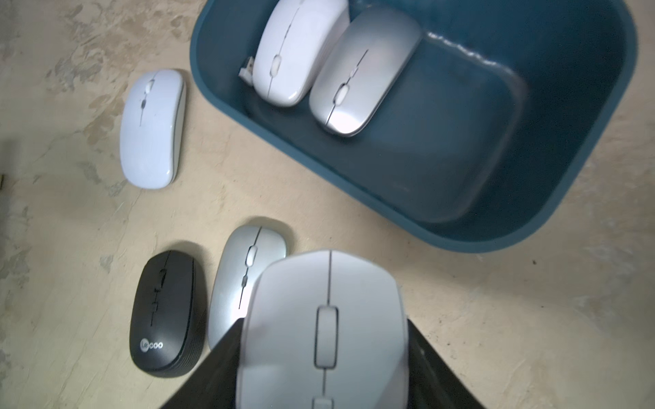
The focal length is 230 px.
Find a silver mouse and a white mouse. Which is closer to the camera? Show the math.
Silver mouse: at (372, 53), depth ≈ 18.3 cm
White mouse: at (153, 111), depth ≈ 21.1 cm
Compare the depths: 18.3 < 21.1
Answer: silver mouse
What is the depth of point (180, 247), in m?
0.221
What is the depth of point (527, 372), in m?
0.165
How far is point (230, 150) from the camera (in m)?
0.223
